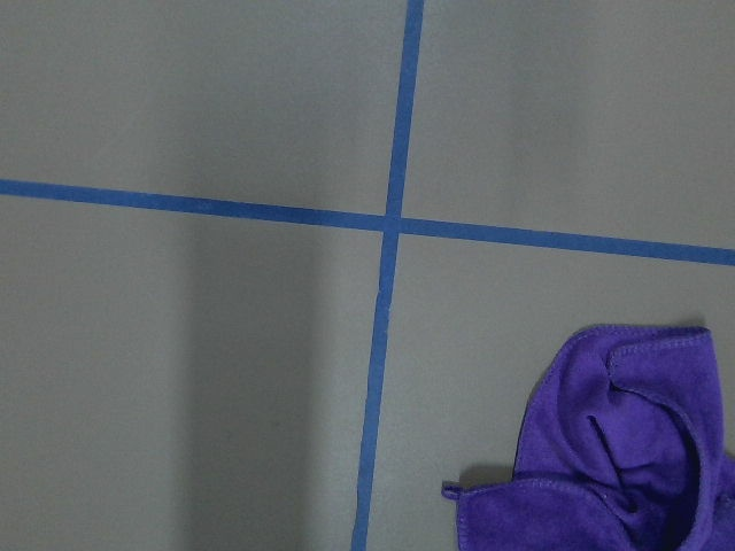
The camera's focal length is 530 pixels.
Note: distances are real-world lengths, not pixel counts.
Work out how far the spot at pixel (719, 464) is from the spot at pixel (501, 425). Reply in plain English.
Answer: I get 13.5 centimeters.
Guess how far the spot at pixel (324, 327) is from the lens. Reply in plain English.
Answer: Looks like 34.3 centimeters.
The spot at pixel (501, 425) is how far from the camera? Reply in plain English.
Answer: Somewhere near 34.5 centimeters.
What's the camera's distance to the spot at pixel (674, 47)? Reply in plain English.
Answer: Maybe 31.7 centimeters.
